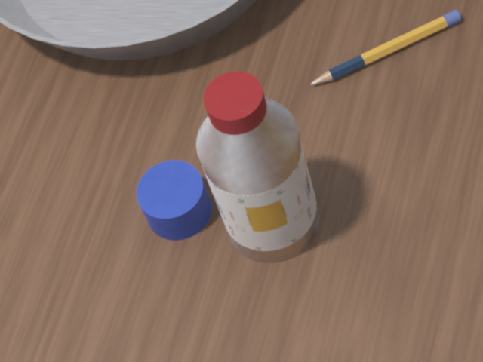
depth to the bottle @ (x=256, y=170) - 631 mm.
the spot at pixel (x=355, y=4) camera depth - 796 mm.
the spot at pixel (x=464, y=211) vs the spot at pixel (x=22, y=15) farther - The spot at pixel (x=22, y=15).
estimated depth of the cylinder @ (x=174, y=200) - 712 mm.
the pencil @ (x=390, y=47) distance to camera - 764 mm.
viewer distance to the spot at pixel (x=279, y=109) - 641 mm.
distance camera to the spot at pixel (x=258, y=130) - 623 mm.
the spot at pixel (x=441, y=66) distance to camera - 759 mm.
